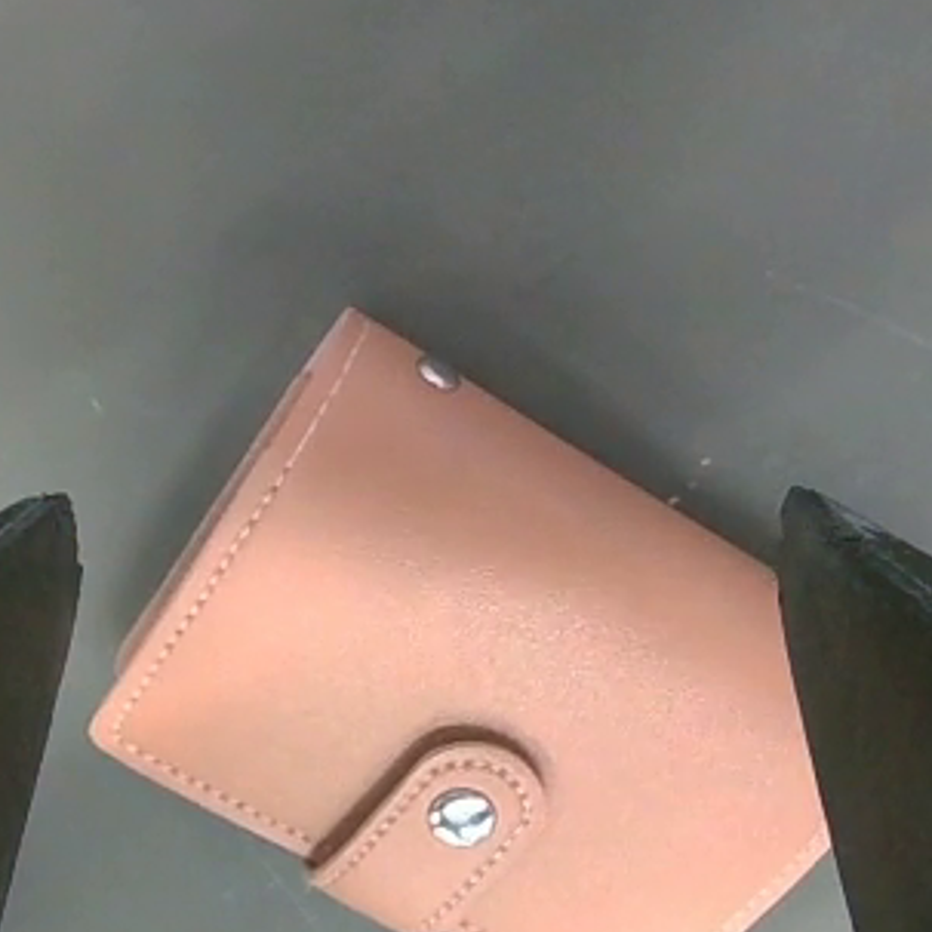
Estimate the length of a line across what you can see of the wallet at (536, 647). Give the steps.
Actual span ≈ 7.8 cm
Edge pixels: (367, 914), (638, 489)
Span in the image = √((638 − 367)² + (914 − 489)²) = 504 px
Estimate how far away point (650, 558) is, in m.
0.170
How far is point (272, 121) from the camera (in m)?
0.176
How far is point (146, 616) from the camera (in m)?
0.176
